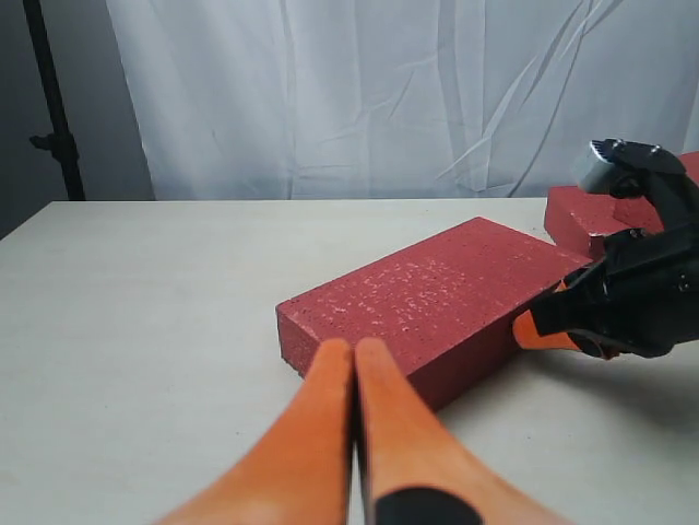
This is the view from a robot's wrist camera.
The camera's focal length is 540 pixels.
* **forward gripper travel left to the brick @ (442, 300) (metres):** 0.259
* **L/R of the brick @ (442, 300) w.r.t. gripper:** right
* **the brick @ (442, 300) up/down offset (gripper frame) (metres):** 0.112 down
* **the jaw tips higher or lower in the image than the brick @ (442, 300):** lower
